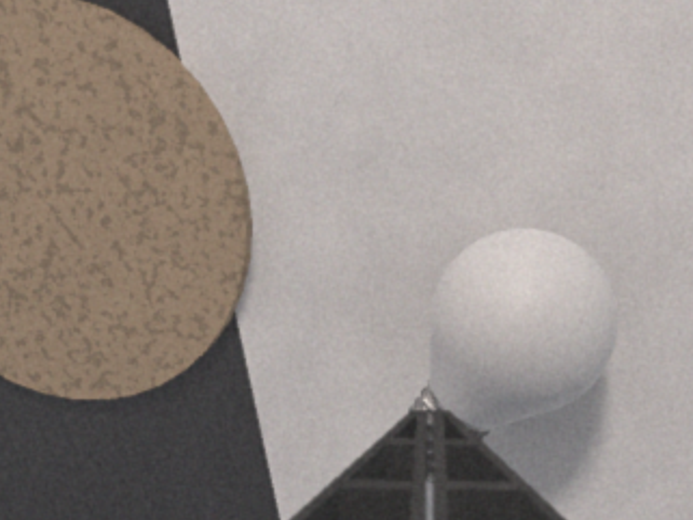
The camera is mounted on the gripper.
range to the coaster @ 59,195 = 179 mm
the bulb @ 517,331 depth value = 124 mm
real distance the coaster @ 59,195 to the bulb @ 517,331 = 114 mm
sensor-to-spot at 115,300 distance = 182 mm
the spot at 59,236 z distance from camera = 181 mm
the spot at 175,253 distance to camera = 175 mm
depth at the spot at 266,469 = 188 mm
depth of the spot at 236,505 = 193 mm
